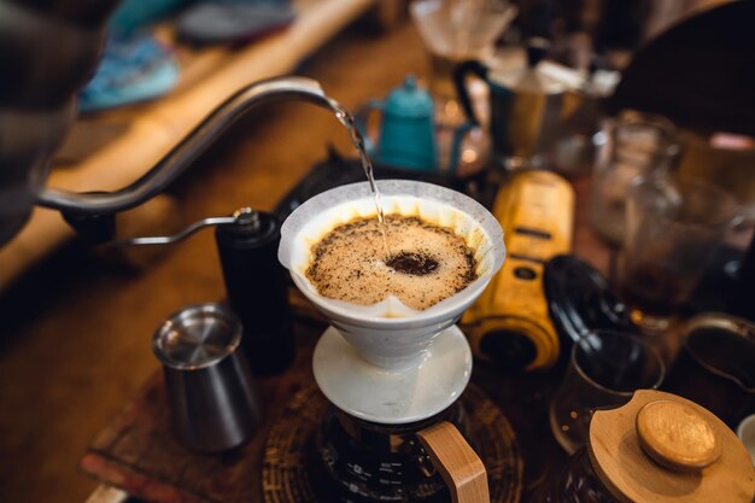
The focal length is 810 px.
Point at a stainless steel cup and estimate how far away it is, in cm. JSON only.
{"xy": [206, 378], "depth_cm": 46.3}
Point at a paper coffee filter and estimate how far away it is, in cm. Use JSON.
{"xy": [399, 204], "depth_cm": 44.1}
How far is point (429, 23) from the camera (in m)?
0.850
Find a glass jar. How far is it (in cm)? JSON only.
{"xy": [627, 164], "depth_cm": 66.1}
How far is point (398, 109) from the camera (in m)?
0.669
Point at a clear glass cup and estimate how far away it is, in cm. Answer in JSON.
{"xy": [669, 243], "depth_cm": 56.8}
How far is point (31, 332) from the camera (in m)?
0.934
